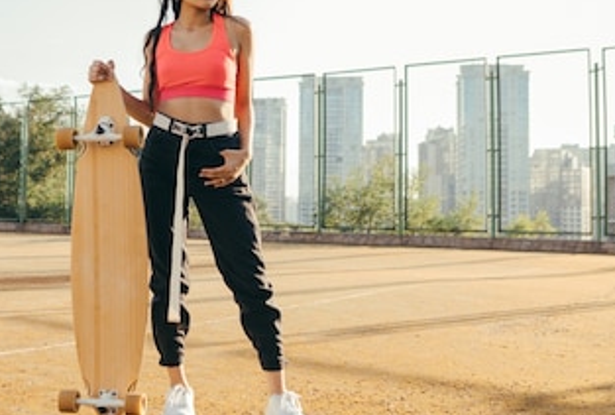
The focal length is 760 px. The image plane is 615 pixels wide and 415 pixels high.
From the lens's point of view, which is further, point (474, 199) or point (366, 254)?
point (474, 199)

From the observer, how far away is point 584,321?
18.9 feet

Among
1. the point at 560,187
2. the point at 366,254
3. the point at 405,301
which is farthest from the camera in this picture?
the point at 560,187

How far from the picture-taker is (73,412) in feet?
8.80

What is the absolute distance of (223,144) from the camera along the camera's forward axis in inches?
110

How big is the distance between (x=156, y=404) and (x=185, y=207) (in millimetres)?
882

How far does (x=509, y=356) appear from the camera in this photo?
4.29 meters

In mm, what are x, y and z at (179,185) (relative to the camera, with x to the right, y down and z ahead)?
(-459, -77, 2707)

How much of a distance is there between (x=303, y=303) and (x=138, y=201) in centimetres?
380

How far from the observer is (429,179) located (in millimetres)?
17768

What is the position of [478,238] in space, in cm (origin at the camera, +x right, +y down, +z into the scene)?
(365, 65, 1730)

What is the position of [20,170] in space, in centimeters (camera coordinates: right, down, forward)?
(-890, -113, 2281)

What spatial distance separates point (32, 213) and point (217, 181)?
2173cm

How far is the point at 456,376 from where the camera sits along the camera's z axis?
373cm

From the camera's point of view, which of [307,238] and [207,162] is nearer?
[207,162]

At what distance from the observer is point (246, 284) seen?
2.79 m

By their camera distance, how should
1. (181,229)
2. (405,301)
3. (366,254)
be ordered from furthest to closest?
(366,254)
(405,301)
(181,229)

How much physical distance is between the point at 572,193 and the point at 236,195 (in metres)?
14.8

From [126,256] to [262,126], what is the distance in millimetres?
17115

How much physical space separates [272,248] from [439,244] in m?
3.97

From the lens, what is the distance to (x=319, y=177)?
1942 cm

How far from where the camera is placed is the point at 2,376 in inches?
131
